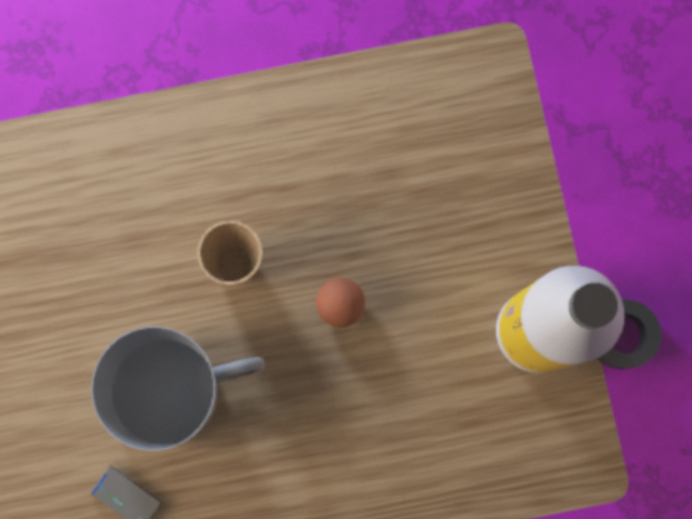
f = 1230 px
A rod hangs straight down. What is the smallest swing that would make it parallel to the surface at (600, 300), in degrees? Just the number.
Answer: 90
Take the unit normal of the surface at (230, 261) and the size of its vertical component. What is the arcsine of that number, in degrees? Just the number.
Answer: 89
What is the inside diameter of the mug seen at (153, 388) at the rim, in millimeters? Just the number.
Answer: 91
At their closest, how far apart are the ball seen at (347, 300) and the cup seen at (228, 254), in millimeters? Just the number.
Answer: 54
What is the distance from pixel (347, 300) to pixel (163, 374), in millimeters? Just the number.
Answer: 163
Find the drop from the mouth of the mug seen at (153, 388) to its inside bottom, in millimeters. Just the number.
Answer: 74
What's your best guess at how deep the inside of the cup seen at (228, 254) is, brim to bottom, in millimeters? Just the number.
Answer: 69
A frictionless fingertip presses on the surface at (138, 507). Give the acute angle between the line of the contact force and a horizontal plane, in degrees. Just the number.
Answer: 90
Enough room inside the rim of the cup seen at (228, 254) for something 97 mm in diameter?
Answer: No.
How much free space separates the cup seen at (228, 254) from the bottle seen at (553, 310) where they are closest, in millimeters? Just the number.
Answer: 195
